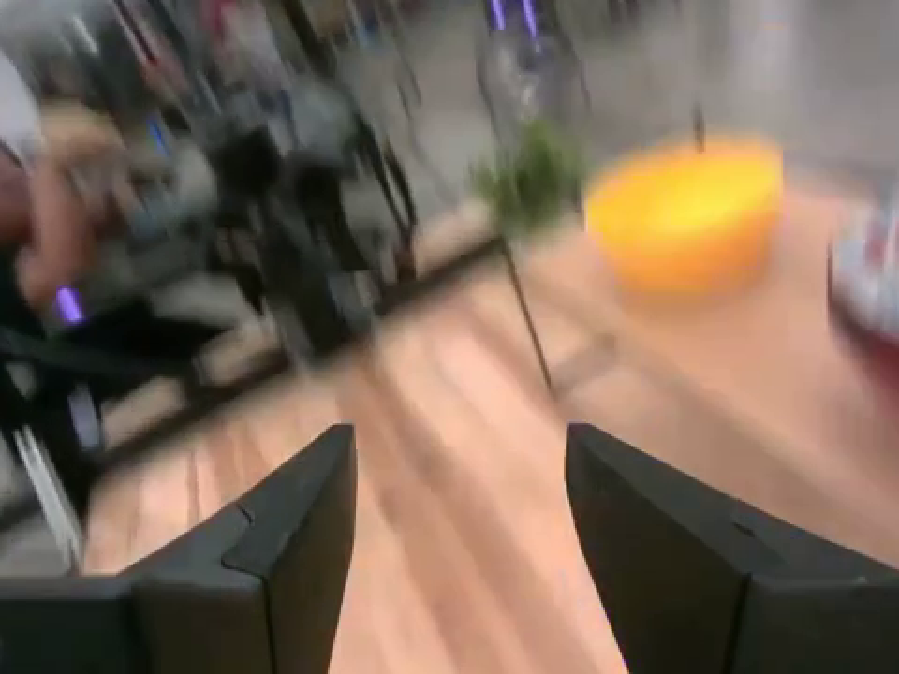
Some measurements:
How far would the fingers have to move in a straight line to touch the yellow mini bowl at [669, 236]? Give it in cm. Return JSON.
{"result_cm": 29.8}
